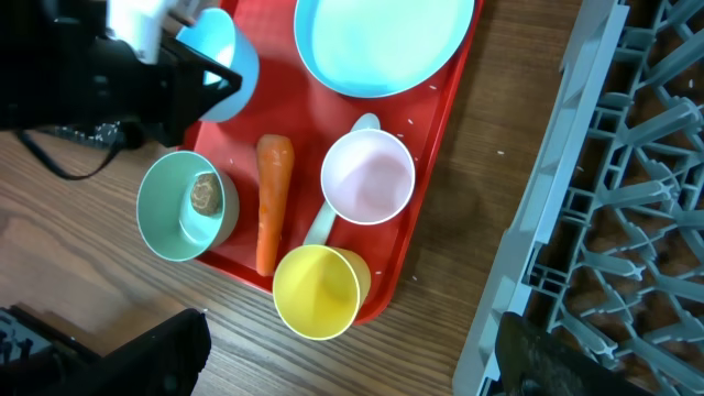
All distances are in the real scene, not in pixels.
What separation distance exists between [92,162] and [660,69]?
63.7cm

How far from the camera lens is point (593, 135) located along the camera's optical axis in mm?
300

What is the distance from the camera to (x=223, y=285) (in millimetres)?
414

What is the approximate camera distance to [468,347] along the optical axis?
31.6 cm

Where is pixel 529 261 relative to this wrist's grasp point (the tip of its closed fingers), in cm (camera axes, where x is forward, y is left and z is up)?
(14.5, -12.3, -0.8)

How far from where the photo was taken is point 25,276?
0.52 metres

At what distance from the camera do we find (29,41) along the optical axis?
18.6 centimetres

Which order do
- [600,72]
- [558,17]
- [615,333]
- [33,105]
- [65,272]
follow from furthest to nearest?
[65,272], [558,17], [615,333], [600,72], [33,105]

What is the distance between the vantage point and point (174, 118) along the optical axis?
25.5 cm

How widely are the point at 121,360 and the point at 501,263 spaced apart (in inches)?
11.57

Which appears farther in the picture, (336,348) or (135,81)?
(336,348)

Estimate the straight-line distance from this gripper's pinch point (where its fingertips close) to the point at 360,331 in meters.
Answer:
0.29

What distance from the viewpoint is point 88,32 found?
0.21 meters

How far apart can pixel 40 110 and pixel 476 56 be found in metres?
0.35

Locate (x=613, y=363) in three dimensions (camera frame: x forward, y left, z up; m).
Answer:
(0.269, -0.202, -0.127)

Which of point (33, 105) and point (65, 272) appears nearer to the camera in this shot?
point (33, 105)

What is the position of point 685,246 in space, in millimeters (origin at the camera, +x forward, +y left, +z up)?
(283, -271, -40)

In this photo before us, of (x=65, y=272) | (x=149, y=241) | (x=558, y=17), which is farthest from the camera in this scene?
(x=65, y=272)

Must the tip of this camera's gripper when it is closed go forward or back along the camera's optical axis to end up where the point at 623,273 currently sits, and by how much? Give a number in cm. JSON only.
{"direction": "forward", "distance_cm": 13.4}

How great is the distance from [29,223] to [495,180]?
0.64m

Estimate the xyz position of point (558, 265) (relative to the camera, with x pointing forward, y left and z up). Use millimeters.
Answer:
(309, -183, -60)

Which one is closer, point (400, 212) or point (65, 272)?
point (400, 212)

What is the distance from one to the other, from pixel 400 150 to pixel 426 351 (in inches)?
7.74

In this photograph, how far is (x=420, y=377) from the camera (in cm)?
34.2

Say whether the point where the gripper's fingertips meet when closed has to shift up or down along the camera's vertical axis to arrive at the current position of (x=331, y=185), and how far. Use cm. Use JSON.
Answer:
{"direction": "up", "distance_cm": 4.5}

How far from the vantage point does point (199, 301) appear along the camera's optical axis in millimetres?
423

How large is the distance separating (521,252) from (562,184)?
5.3 cm
